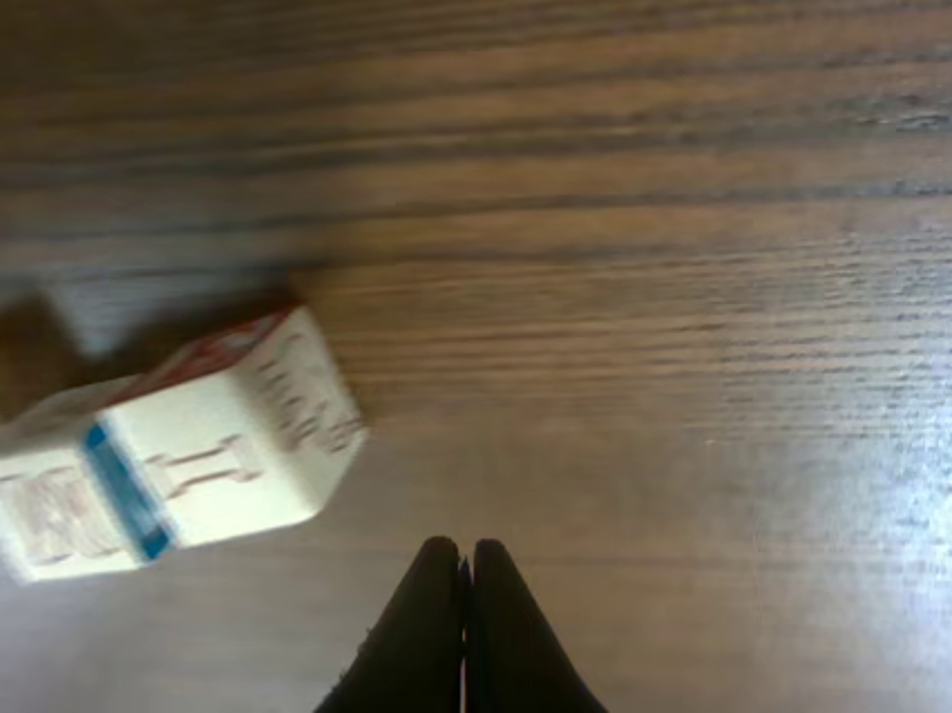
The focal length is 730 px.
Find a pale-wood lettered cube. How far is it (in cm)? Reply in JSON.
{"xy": [61, 504], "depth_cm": 13.4}
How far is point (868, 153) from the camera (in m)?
0.113
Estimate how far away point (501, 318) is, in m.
0.135
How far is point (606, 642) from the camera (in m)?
0.160
